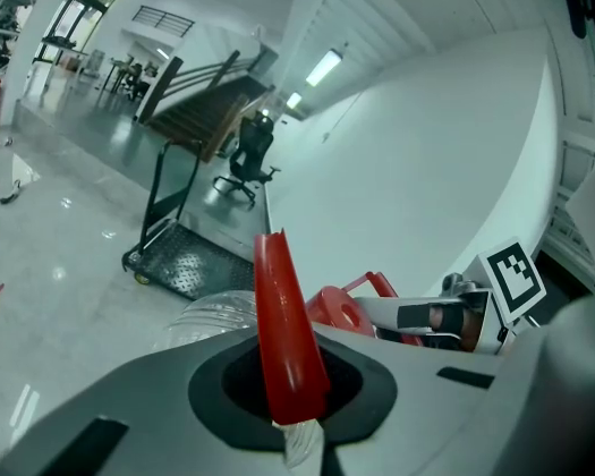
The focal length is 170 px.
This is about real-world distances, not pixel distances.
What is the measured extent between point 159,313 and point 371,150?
166.9cm

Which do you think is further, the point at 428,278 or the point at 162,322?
the point at 162,322

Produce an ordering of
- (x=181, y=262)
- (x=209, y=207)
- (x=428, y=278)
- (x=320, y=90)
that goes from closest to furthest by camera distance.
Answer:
(x=428, y=278), (x=181, y=262), (x=209, y=207), (x=320, y=90)

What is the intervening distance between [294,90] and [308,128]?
181.9 cm

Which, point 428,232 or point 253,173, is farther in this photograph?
point 253,173

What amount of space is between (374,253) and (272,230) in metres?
1.25

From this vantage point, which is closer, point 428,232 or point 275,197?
point 428,232

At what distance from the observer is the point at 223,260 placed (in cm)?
125.1

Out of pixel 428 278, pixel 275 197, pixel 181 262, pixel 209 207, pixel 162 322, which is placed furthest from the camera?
pixel 275 197

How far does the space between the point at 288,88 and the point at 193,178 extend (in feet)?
14.79

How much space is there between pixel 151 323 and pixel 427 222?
4.400 feet

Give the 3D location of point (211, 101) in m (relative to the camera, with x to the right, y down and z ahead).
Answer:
(-1.917, -3.179, 3.045)

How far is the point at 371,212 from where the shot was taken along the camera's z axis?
2.668ft

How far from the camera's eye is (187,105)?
8.544 ft

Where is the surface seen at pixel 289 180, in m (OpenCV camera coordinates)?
(-0.100, -0.778, 2.258)

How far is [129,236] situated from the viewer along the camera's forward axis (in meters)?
0.90

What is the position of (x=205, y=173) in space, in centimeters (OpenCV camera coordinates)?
(-125.5, -89.5, 209.1)

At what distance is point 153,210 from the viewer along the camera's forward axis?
629mm

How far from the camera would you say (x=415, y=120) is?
81.3 centimetres

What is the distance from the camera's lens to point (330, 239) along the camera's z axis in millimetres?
971

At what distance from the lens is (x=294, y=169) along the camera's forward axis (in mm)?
2351

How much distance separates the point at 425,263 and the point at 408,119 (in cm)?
95.5

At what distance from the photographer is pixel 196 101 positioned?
9.138 feet
